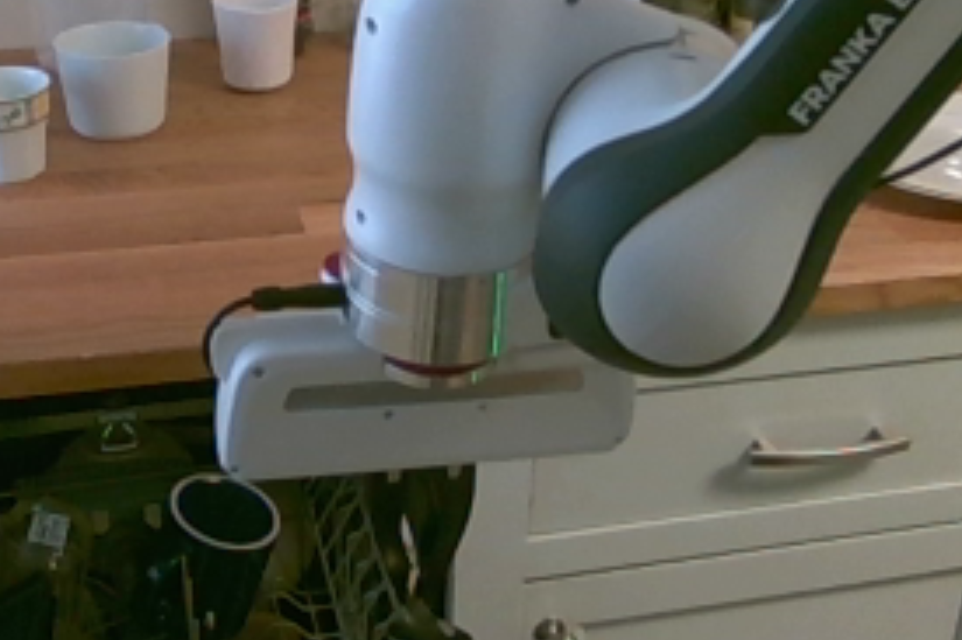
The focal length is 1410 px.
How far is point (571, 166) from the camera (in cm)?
50.5
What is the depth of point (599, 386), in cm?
66.2
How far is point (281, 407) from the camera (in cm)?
64.1
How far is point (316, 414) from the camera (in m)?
0.65
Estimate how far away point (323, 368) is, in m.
0.63
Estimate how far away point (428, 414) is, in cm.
65.6
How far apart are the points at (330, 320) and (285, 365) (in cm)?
3.0
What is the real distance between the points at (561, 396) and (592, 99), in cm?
18.1
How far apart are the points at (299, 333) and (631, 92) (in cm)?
19.3
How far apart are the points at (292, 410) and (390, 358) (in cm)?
5.2
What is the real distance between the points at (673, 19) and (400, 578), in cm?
31.7
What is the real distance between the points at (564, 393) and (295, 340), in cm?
13.4
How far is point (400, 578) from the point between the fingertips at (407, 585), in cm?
2.0
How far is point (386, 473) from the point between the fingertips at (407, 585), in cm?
8.7
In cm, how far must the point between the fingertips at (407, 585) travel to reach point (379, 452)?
10.8
